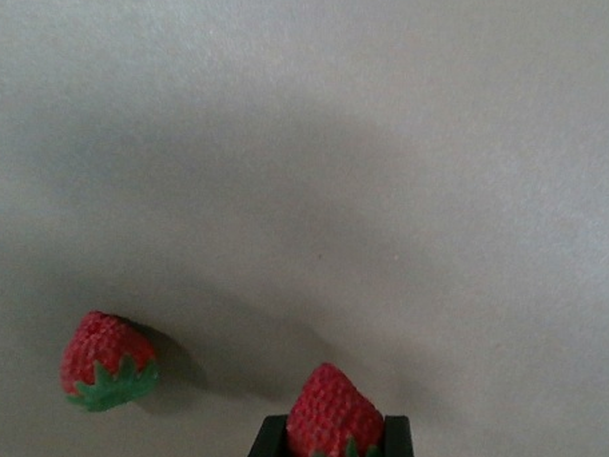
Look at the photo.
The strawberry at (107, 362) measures 0.031 meters across.
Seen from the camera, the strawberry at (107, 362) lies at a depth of 0.172 meters.
